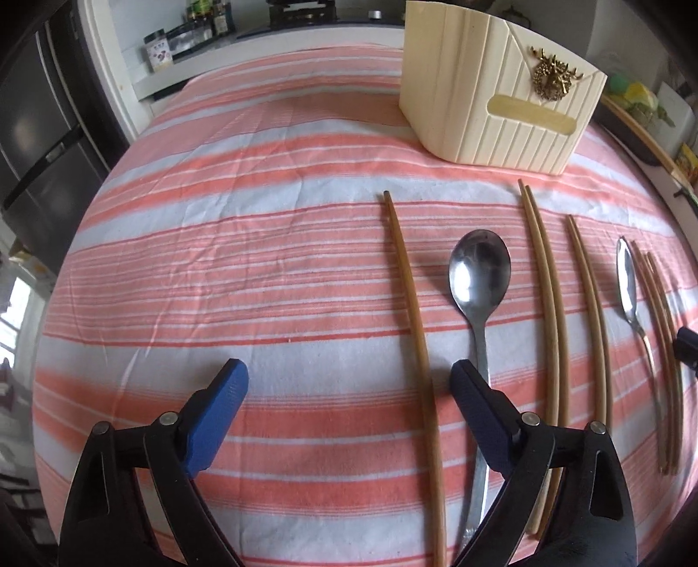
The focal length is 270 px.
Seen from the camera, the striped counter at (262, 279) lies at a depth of 13.5cm.
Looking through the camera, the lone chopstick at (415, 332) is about 12.0cm away.
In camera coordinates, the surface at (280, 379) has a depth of 11.1cm.
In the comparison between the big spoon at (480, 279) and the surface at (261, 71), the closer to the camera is the big spoon at (480, 279).
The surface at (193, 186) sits 17.3cm from the camera.
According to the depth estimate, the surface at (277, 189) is 16.5cm from the camera.
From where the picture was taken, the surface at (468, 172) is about 17.4cm away.
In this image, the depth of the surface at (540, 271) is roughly 13.1cm.
